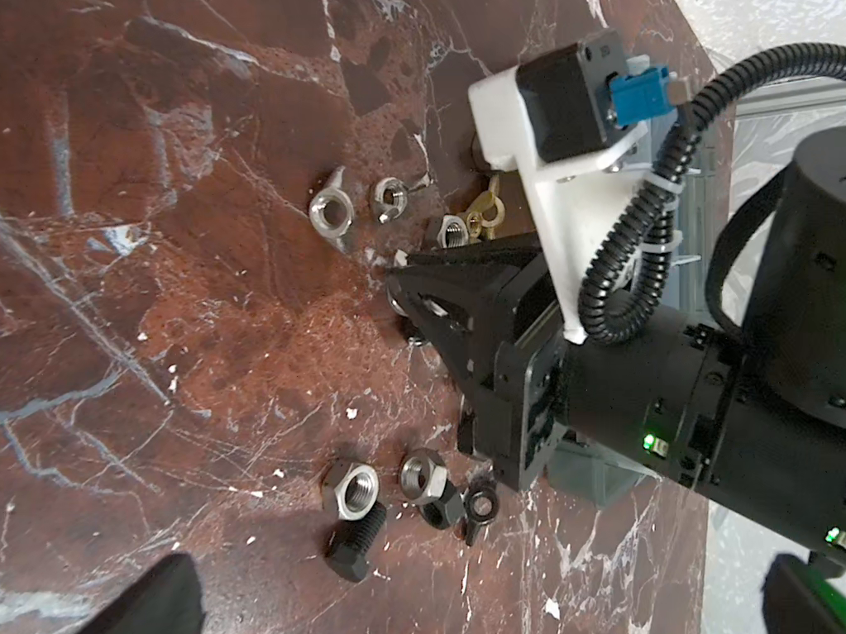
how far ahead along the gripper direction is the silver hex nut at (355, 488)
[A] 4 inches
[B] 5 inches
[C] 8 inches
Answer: B
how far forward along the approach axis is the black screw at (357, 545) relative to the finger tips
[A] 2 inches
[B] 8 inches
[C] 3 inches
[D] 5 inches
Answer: D
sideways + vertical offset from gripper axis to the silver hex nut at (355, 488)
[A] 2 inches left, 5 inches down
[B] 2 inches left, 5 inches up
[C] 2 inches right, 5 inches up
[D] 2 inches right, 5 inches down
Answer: A
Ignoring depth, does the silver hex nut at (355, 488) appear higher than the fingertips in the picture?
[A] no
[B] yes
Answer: B
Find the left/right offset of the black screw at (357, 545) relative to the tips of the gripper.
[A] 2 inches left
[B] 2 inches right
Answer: A
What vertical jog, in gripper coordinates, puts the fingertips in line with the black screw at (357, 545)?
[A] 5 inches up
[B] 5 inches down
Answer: B
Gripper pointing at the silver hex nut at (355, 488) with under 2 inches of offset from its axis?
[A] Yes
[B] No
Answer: B
